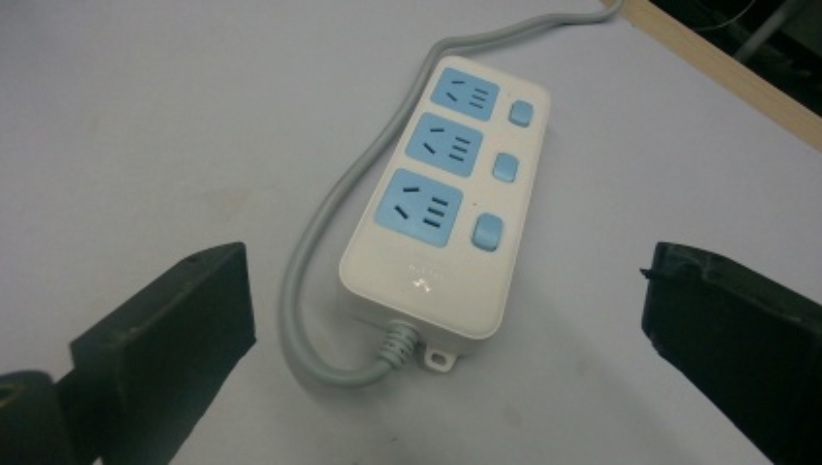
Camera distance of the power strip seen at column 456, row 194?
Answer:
about 19.8 centimetres
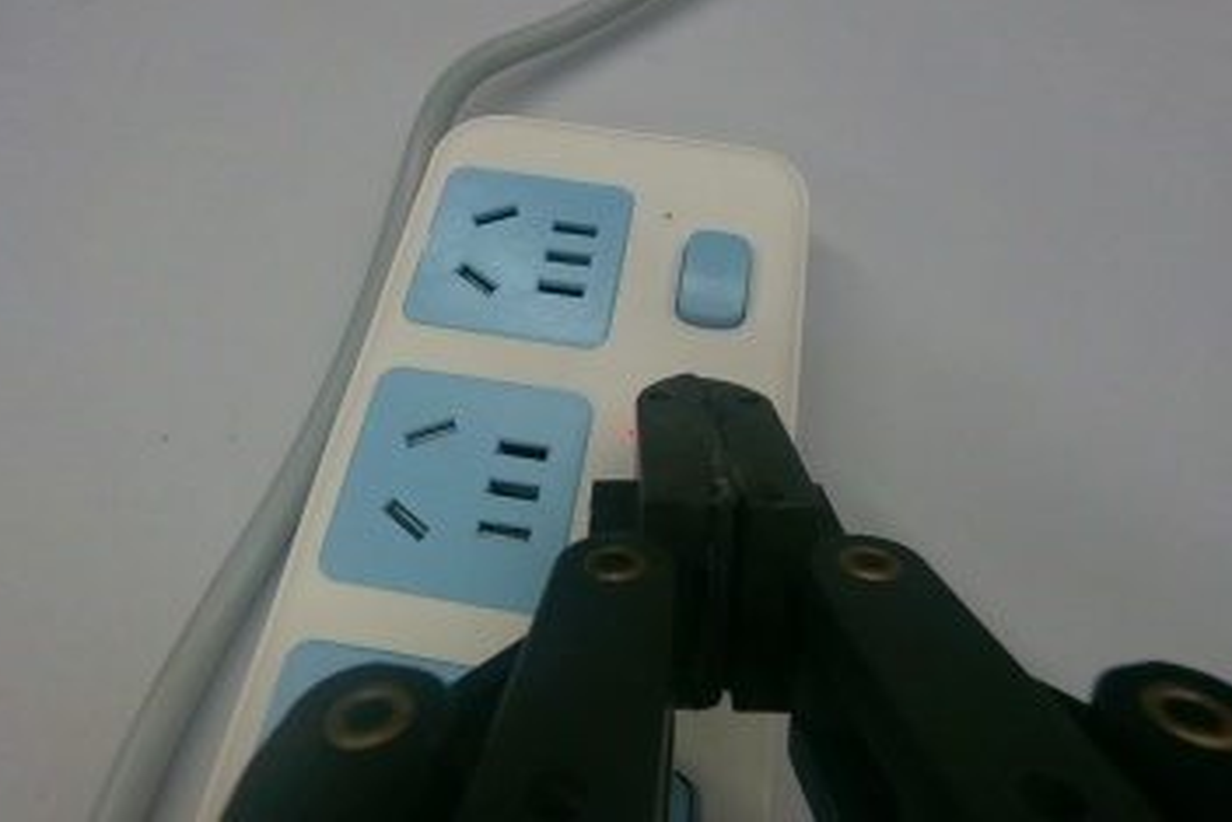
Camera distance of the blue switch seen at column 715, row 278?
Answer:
about 12.5 centimetres
